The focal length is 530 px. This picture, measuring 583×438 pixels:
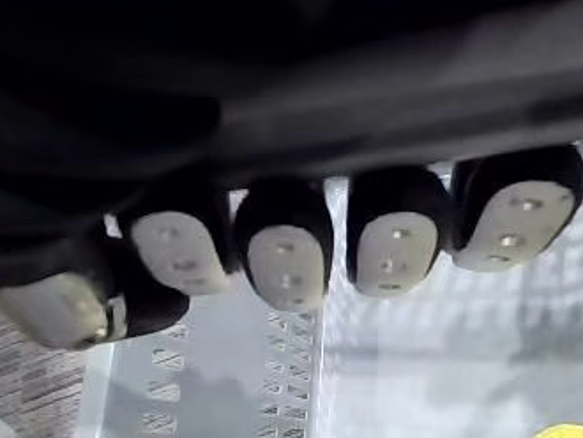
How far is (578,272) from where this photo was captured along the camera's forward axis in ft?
1.027

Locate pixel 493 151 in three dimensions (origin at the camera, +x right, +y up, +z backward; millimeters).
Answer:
(25, 8, -69)

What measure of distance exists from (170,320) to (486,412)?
10.22 inches

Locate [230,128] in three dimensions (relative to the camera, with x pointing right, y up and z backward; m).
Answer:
(-0.007, 0.011, -0.066)

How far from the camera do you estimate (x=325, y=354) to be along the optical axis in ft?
1.114

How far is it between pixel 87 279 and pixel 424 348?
282mm

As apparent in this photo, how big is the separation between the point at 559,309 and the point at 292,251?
28.2 centimetres

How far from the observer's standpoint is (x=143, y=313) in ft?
0.301

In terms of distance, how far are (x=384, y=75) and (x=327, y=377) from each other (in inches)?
11.64

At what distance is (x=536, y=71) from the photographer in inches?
2.34

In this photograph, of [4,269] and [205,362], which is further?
[205,362]

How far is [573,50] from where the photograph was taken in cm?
5.8

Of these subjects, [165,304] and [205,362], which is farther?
[205,362]

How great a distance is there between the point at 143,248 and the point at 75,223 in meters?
0.015

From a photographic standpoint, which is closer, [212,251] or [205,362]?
[212,251]

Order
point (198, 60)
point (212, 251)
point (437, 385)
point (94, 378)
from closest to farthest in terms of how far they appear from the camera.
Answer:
point (198, 60)
point (212, 251)
point (94, 378)
point (437, 385)

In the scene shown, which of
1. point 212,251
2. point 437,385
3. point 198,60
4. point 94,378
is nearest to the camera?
point 198,60

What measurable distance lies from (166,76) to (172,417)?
177 millimetres

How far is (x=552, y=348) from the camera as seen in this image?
0.301 metres

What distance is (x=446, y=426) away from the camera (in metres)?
0.301

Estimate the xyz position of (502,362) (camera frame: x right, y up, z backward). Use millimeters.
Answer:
(124, -84, -307)

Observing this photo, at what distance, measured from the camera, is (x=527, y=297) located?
0.321 m

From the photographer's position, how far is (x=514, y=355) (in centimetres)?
30.6
